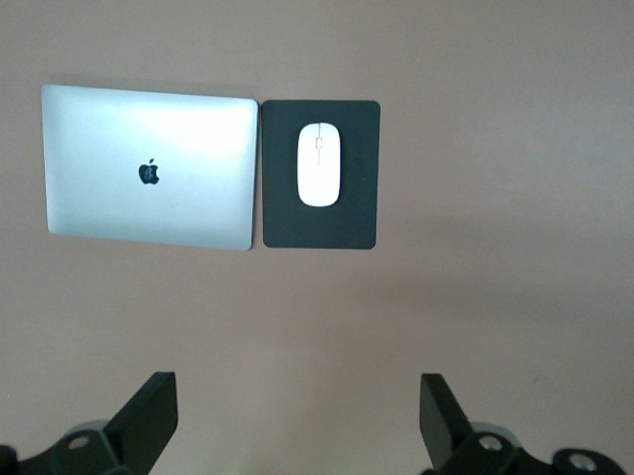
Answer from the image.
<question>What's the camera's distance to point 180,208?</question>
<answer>0.594 metres.</answer>
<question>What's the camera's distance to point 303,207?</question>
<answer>0.593 metres.</answer>
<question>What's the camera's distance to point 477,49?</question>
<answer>0.543 metres.</answer>
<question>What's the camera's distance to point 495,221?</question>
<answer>0.586 metres.</answer>
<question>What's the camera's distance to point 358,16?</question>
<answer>0.543 metres.</answer>
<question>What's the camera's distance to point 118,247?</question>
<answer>0.616 metres.</answer>
